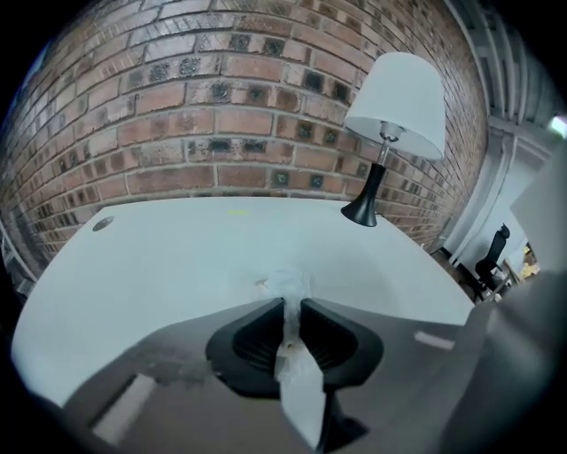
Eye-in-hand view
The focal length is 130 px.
Q: Tell me the distance from the viewpoint to the spot at (259, 250). Roughly is fine. Say it as you would aloud.
A: seventeen centimetres
Q: Work out how far the white table seen at (178, 267) is from the camera's viewpoint. Roughly is fine. Say it as you would aloud.
A: thirteen centimetres
Q: Seen from the camera, which is farther off, the spot at (284, 112) or the spot at (288, 251)?
A: the spot at (284, 112)
